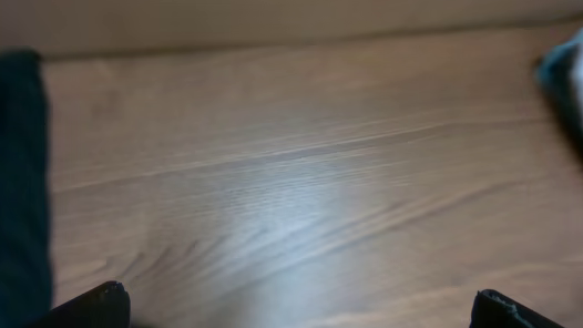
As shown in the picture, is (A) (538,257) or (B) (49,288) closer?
(B) (49,288)

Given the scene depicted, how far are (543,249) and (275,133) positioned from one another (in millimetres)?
421

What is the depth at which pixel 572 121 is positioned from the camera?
0.562m

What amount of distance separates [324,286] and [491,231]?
256 millimetres

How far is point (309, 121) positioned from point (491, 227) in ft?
0.981

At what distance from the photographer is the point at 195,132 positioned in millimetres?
469

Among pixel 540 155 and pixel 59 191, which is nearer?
pixel 59 191

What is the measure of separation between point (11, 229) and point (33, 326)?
410 millimetres

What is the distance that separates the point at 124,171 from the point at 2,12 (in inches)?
7.67

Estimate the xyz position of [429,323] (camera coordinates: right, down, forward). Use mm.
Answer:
(177, 204, 448)

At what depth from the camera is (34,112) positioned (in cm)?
43.3

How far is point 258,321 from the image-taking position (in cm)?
41.7

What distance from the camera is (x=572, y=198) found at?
53.4 cm

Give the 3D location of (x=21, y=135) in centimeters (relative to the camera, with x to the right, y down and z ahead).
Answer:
(-31.0, -3.2, 42.1)

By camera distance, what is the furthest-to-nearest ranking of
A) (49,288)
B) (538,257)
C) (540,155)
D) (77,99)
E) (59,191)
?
1. (540,155)
2. (538,257)
3. (77,99)
4. (59,191)
5. (49,288)

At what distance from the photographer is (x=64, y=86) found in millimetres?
459

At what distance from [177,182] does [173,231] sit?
6.0 centimetres

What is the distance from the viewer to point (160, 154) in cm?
45.4

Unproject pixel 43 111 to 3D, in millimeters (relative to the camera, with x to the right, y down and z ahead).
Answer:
(-298, -63, 440)

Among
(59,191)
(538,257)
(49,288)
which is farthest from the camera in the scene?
(538,257)

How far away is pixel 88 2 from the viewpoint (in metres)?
0.373

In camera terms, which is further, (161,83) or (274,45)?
(274,45)

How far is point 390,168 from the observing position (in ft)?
1.636
